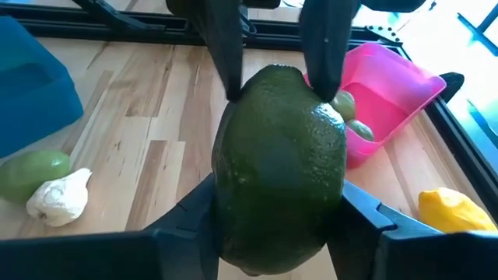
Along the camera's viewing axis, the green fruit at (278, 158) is 7.4 centimetres out.
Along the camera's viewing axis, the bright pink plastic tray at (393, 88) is 39.5 centimetres out.
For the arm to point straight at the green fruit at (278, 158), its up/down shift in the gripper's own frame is 2.5 centimetres up.
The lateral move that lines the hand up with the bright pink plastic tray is 20.8 centimetres to the right.
